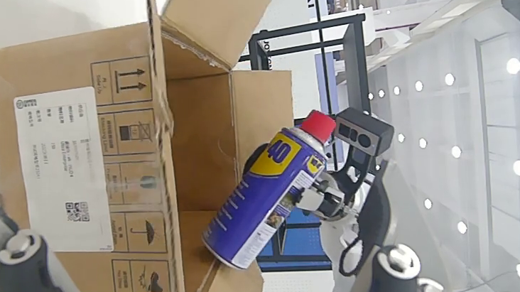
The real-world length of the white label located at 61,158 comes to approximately 12.5 cm.
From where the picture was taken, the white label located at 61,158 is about 26.2 cm away.
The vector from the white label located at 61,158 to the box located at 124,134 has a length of 5.9 cm.
